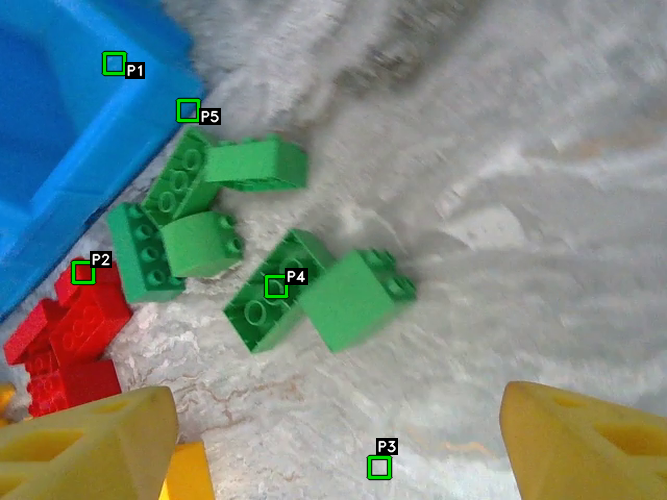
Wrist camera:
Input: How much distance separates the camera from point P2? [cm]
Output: 28.2
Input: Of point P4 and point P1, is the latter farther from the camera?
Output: yes
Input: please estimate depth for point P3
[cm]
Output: 20.3
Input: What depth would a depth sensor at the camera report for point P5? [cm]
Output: 26.0
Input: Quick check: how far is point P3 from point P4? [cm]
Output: 10.5
